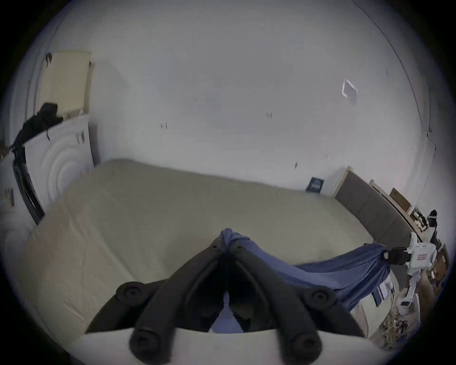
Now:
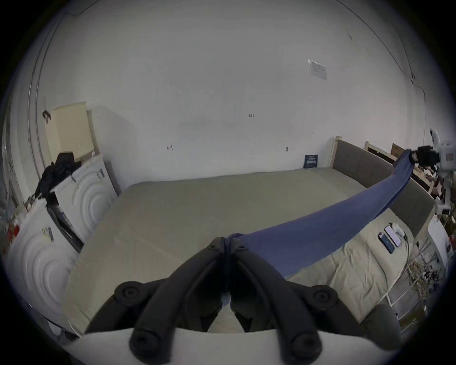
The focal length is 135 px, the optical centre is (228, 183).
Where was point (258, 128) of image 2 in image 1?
[272, 133]
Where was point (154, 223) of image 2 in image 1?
[116, 217]
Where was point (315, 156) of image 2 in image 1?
[321, 181]
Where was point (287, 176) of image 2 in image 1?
[288, 195]
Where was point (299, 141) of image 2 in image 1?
[310, 161]
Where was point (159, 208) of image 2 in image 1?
[129, 197]
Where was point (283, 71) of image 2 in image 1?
[317, 81]
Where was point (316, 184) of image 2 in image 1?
[318, 213]
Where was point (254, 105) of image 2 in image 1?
[276, 106]
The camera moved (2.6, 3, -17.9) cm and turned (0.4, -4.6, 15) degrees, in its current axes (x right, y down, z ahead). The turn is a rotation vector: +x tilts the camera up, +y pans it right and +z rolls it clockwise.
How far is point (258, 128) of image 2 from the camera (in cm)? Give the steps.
Match in image 1: (272, 133)
Lens distortion: small
With the camera's turn undone = (272, 133) rotated by (-0.4, 4.6, -15) degrees = (269, 121)
Parallax in x = 269 - 258 = 11 px
Pixels from centre = 269 - 228 = 41 px
Depth = (focal length · move right - pixels from centre · move ahead) / parallax = (135 · 2.6 - 41 · (-17.9)) / 11 = (351 - (-733.9)) / 11 = 1084.9 / 11 = 98.6 cm
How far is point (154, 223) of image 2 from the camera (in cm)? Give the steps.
Match in image 1: (116, 217)
Lens distortion: too large to triangulate
Estimated depth ≈ 59.7 cm
